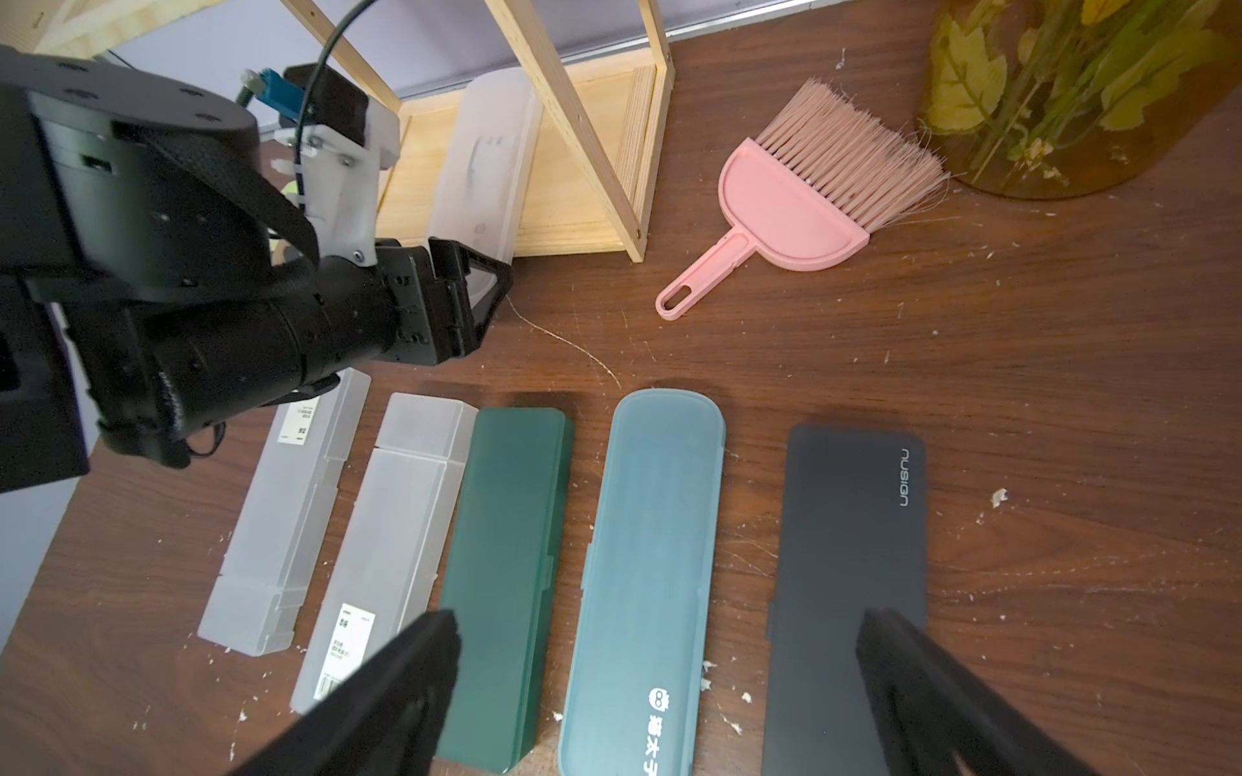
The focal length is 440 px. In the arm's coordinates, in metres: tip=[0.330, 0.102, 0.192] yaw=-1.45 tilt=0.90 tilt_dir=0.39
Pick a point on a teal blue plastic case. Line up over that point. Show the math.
Teal blue plastic case: at (631, 699)
Spot straight below the gripper: (734, 603)
Offset right in the image ≈ -0.058 m
Offset up in the image ≈ -0.045 m
Image right, in the arm's axes = (cos(yaw), sin(yaw)) = (cos(-1.45), sin(-1.45)) = (0.121, -0.993)
Image up, in the arm's axes = (-sin(yaw), cos(yaw)) = (0.993, 0.121)
Move = offset right × image right + offset up × image up = -0.058 × (0.121, -0.993) + (-0.045) × (0.993, 0.121) = (-0.052, 0.052) m
Target = tip + move = (0.330, 0.102) + (-0.052, 0.052) = (0.278, 0.154) m
Length of the move = √((-0.052)² + 0.052²) = 0.074 m
Lined up to begin with (within 0.02 m)? 0.074 ≥ 0.02, so no
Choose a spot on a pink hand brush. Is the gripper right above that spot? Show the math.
Pink hand brush: at (830, 176)
Spot straight below the gripper: (734, 603)
Offset right in the image ≈ 0.087 m
Offset up in the image ≈ 0.262 m
Image right, in the arm's axes = (cos(yaw), sin(yaw)) = (cos(-1.45), sin(-1.45)) = (0.121, -0.993)
Image up, in the arm's axes = (-sin(yaw), cos(yaw)) = (0.993, 0.121)
Move = offset right × image right + offset up × image up = 0.087 × (0.121, -0.993) + 0.262 × (0.993, 0.121) = (0.271, -0.055) m
Target = tip + move = (0.330, 0.102) + (0.271, -0.055) = (0.601, 0.047) m
Length of the move = √(0.271² + (-0.055)²) = 0.277 m
Lined up (within 0.02 m)? 0.277 ≥ 0.02, so no
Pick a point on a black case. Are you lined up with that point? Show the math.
Black case: at (851, 567)
Spot straight below the gripper: (734, 603)
Offset right in the image ≈ 0.062 m
Offset up in the image ≈ 0.019 m
Image right, in the arm's axes = (cos(yaw), sin(yaw)) = (cos(-1.45), sin(-1.45)) = (0.121, -0.993)
Image up, in the arm's axes = (-sin(yaw), cos(yaw)) = (0.993, 0.121)
Move = offset right × image right + offset up × image up = 0.062 × (0.121, -0.993) + 0.019 × (0.993, 0.121) = (0.026, -0.059) m
Target = tip + move = (0.330, 0.102) + (0.026, -0.059) = (0.356, 0.043) m
Length of the move = √(0.026² + (-0.059)²) = 0.064 m
Lined up (within 0.02 m)? 0.064 ≥ 0.02, so no
